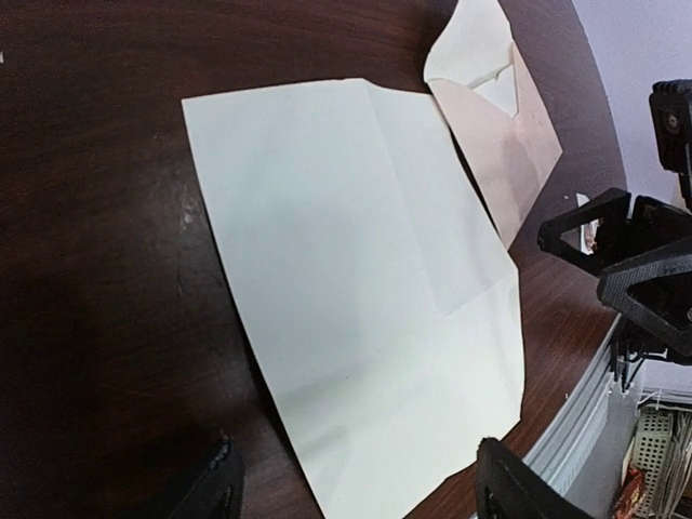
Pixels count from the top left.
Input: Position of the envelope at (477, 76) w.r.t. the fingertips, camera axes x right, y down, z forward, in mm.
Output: (78, -179, 113)
